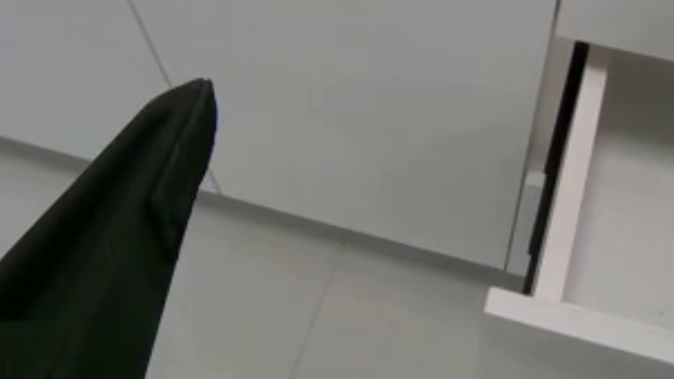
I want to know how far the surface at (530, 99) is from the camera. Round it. About 0.58 meters
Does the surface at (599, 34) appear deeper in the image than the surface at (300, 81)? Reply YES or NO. NO
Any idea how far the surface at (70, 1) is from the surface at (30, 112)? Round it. About 0.29 meters
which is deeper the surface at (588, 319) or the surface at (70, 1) The surface at (70, 1)
